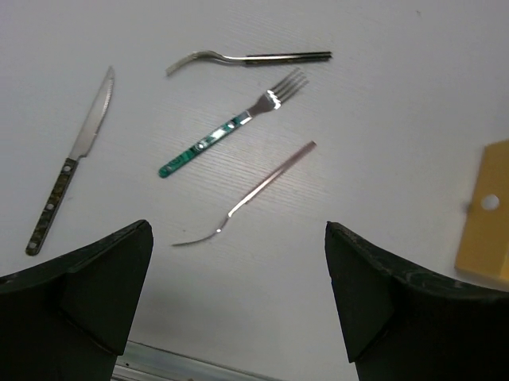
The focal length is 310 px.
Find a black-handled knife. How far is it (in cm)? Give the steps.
Position in the image: (91, 127)
Opposite edges: (30, 255), (114, 76)
Span in the image = √((114 - 30)² + (255 - 76)²) = 198 px
True span ≈ 22.8 cm
Distance from the camera = focal length · true span / span in the image = 310 · 22.8 / 198 = 35.7 cm
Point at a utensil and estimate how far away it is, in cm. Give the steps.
Position in the image: (276, 95)
Opposite edges: (165, 177), (304, 76)
Span in the image = √((304 - 165)² + (177 - 76)²) = 172 px
True span ≈ 22.1 cm
Distance from the camera = focal length · true span / span in the image = 310 · 22.1 / 172 = 39.8 cm
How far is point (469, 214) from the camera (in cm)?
42.7
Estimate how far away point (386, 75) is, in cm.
42.6
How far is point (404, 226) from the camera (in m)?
0.414
